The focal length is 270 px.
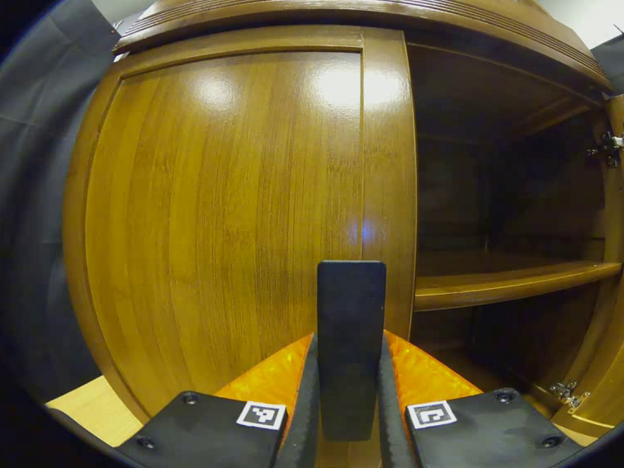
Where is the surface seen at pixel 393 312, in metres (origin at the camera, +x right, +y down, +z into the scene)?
(0.052, 0.059, 0.161)

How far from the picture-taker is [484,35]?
0.127 m

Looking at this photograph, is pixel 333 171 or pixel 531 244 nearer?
pixel 333 171

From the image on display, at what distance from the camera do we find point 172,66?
0.152 m

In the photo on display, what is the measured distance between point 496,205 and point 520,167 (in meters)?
0.116

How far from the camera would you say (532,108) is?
0.690 ft

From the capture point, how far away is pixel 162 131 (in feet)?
0.510

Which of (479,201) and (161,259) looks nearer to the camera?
(161,259)

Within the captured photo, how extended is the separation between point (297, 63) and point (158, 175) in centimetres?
13.1

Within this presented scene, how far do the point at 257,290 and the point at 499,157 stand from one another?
531mm

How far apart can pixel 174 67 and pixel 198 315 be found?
216mm

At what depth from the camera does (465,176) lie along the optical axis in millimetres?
470

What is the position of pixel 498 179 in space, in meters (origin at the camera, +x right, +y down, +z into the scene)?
(0.379, -0.122, 0.432)

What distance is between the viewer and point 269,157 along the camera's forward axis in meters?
0.156

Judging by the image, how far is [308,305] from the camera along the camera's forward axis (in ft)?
0.529

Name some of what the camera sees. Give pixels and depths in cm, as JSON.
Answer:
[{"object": "black vertical handle", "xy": [351, 343], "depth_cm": 11.5}]

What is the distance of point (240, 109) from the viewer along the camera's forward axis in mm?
153

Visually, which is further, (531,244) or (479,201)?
(479,201)
